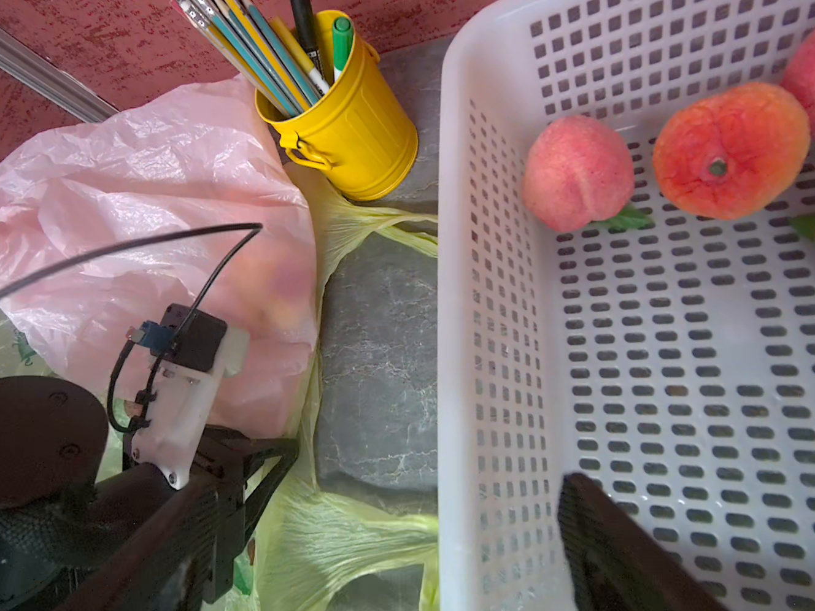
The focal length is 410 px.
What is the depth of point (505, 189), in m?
0.262
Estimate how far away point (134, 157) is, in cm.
33.7
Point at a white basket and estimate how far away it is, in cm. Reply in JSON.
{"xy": [668, 357], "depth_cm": 23.8}
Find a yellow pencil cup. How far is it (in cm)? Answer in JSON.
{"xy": [353, 138], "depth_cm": 31.9}
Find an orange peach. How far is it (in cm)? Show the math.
Location: (733, 145)
Endpoints: (712, 97), (756, 211)
Size in the image = sqrt((756 - 712)**2 + (211 - 97)**2) = 122 px
Real size ~ 5.9 cm
Distance from the camera = focal length * real size / size in the image = 410 * 5.9 / 122 = 19.8 cm
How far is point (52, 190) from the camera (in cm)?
33.0
